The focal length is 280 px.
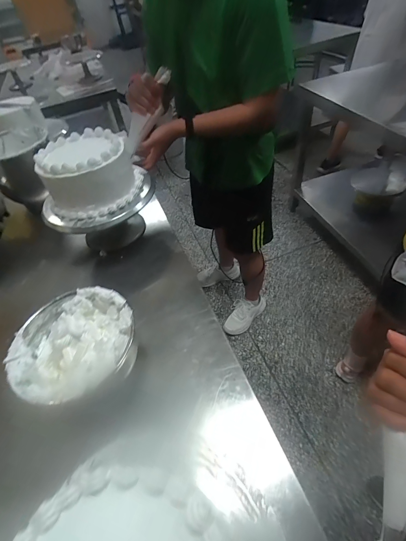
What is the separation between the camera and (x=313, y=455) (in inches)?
41.76

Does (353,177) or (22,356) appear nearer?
(22,356)

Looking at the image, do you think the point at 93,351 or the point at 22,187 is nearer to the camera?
the point at 93,351

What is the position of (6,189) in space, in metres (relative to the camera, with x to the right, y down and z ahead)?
(-0.598, -0.247, 0.851)

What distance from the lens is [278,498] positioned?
1.297ft

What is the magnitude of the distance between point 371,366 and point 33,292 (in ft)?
4.237

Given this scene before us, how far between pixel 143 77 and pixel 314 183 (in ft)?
4.418

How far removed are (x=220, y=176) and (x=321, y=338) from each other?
91.5 centimetres

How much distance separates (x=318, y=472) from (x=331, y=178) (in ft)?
5.115

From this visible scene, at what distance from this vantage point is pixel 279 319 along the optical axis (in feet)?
4.677

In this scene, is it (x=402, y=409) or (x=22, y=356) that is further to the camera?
(x=22, y=356)

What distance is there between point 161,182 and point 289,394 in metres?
1.710

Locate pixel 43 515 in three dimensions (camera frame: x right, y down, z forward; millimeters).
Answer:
(-134, 205, 235)

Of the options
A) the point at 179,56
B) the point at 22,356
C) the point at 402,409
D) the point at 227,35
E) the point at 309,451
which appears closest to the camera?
the point at 402,409

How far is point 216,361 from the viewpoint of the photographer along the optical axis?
0.542m

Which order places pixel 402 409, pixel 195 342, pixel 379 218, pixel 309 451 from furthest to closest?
1. pixel 379 218
2. pixel 309 451
3. pixel 195 342
4. pixel 402 409

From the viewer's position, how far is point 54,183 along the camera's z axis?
2.008 feet

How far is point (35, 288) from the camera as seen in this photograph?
987 millimetres

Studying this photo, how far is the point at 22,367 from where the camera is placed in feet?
1.477

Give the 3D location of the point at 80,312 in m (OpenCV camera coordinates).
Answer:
(-0.230, 0.079, 0.526)

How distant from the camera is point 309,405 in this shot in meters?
1.166

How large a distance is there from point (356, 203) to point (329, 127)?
3.392ft

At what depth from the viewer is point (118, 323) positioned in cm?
50.8
